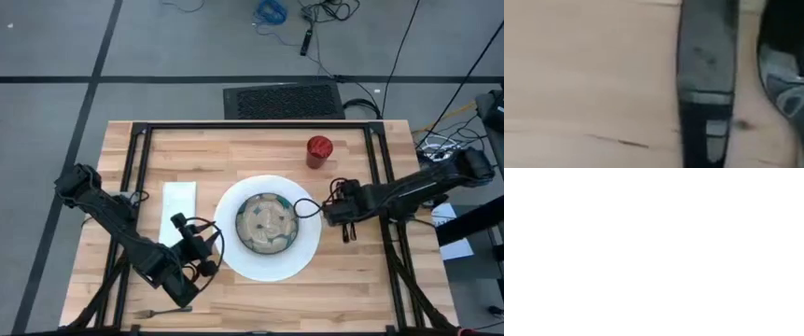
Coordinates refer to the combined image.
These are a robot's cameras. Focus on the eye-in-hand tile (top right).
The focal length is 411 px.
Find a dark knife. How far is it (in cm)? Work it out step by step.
Position in the image: (708, 76)
Endpoints: (679, 137), (728, 139)
Span in the image = sqrt((728 - 679)**2 + (139 - 137)**2) = 49 px
Physical span ~ 1.7 cm
Distance from the camera = focal length * physical span / span in the image = 411 * 1.7 / 49 = 14.3 cm
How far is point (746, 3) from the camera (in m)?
0.142
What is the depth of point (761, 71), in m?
0.137
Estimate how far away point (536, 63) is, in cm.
14.2
